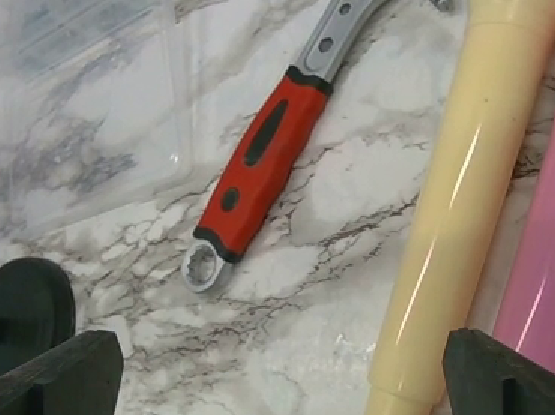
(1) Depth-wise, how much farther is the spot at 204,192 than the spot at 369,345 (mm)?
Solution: around 90 mm
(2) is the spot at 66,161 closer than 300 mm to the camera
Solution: no
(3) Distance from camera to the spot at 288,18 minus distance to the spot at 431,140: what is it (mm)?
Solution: around 76 mm
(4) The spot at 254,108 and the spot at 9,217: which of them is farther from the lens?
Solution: the spot at 9,217
